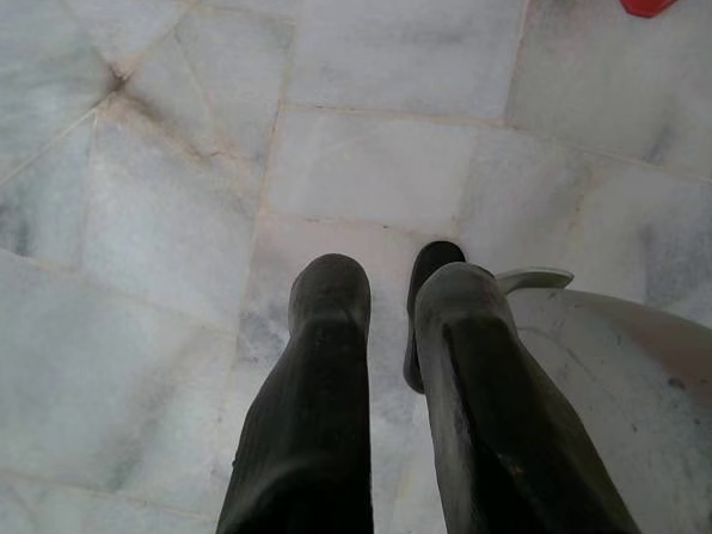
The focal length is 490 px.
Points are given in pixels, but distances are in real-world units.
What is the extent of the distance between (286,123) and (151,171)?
19.2 centimetres

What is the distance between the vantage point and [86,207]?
2.164 ft

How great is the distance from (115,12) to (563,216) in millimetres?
653

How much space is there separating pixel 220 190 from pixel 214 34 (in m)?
0.21

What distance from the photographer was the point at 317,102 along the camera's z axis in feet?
2.11

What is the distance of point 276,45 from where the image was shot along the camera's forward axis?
64.3 centimetres

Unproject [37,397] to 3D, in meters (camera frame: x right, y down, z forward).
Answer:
(-0.444, 0.182, 0.677)

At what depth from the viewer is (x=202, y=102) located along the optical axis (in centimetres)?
64.8

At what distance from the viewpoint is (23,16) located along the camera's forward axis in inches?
25.83

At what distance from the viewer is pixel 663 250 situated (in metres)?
0.64

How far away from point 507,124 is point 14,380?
756mm

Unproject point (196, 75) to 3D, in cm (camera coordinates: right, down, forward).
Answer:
(-21.2, -25.4, 64.8)

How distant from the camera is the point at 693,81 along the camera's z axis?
630mm

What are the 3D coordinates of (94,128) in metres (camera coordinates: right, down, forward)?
(-0.351, -0.187, 0.655)

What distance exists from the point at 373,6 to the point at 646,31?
357 mm

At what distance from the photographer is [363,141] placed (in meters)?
0.64

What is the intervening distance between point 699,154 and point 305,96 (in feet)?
1.71

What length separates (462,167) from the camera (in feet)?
2.10
